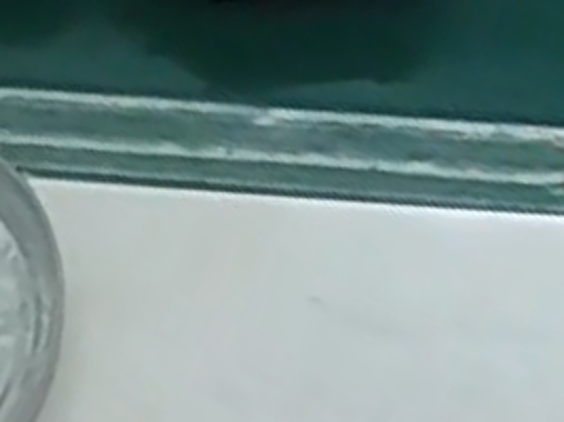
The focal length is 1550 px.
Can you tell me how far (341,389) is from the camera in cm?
35.7

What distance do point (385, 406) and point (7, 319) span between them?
9.3cm

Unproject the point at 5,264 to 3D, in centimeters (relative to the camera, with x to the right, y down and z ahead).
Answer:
(-6.9, 1.3, 38.3)

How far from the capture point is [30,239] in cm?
38.6

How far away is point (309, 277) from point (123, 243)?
47 millimetres

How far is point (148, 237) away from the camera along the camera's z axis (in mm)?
383

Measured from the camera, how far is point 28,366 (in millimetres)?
363

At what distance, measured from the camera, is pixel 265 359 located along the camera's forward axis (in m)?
0.360

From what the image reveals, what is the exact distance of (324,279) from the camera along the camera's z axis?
14.80 inches

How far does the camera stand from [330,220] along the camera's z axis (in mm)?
391

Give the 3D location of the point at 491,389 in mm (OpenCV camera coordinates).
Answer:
(47, 40, 357)

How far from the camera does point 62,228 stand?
38.3 cm

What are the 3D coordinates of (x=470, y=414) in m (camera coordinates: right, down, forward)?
(0.042, 0.046, 0.353)

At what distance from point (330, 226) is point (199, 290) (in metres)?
0.039

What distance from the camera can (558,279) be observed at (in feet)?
1.228

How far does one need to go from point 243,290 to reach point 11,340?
57mm
